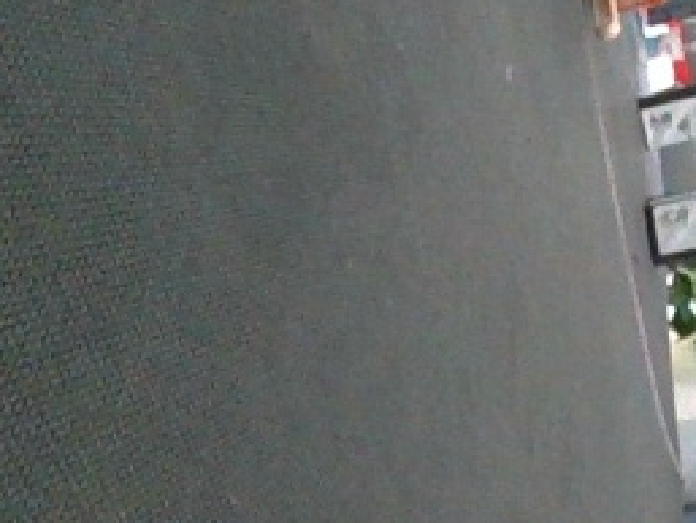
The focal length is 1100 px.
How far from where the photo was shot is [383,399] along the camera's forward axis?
0.33m

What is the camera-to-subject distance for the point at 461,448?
40.6cm

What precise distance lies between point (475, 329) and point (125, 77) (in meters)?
0.27

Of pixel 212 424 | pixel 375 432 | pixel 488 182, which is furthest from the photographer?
pixel 488 182

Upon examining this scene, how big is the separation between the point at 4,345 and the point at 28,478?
2.0cm

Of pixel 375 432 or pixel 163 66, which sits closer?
pixel 163 66

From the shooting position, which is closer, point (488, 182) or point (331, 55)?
point (331, 55)

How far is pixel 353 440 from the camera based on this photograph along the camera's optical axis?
0.972 ft

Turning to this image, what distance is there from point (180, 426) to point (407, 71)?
0.25 metres

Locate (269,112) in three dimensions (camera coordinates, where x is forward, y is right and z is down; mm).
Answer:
(282, -20, -37)

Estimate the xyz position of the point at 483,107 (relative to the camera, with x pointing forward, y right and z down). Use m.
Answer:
(0.562, 0.068, -0.077)

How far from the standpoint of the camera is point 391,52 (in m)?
0.41

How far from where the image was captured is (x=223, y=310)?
235 millimetres

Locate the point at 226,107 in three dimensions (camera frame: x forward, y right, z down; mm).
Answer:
(257, -28, -35)

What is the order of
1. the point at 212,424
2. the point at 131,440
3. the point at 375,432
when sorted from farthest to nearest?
the point at 375,432 → the point at 212,424 → the point at 131,440

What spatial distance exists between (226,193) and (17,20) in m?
0.07

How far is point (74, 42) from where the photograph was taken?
0.20 meters

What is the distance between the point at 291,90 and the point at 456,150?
0.19 m

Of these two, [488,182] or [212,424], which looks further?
[488,182]

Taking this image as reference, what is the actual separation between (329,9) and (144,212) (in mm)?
154

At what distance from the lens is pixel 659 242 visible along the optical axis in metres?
1.57

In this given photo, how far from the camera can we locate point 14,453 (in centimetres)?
15.8

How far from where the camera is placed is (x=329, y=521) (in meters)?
0.27
